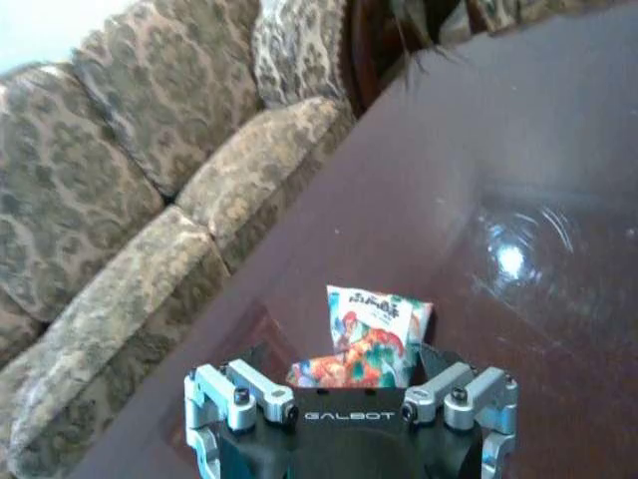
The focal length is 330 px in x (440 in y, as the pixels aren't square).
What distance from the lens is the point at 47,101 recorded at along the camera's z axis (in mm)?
1127

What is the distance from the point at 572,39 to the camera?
41.4 centimetres

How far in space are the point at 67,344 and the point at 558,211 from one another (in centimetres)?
106.1

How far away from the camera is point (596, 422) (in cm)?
17.9

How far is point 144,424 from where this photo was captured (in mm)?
411

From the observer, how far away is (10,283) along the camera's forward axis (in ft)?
3.542

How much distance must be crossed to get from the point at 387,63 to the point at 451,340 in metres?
1.045

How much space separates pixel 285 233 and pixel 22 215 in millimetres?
1114

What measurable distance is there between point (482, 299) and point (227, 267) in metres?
0.712

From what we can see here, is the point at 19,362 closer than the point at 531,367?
No

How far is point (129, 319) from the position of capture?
77.5 cm

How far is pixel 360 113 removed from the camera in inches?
41.62

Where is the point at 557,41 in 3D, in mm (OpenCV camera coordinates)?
(315, -204, 429)

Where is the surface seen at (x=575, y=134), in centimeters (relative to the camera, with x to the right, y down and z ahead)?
(24.8, -8.2, 31.5)

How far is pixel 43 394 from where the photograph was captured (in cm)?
74.2

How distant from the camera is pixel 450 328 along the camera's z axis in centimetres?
26.3

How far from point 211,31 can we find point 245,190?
0.716m

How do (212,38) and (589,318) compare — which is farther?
(212,38)

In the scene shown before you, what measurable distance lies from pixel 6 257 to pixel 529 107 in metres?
1.484

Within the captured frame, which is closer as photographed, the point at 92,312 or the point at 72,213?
the point at 92,312

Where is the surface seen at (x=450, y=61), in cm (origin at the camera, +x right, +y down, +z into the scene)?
(23.1, -25.0, 58.3)

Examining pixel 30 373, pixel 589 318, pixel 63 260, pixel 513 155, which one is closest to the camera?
pixel 589 318

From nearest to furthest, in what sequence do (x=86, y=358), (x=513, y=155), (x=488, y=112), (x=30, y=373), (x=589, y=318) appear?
1. (x=589, y=318)
2. (x=513, y=155)
3. (x=488, y=112)
4. (x=86, y=358)
5. (x=30, y=373)
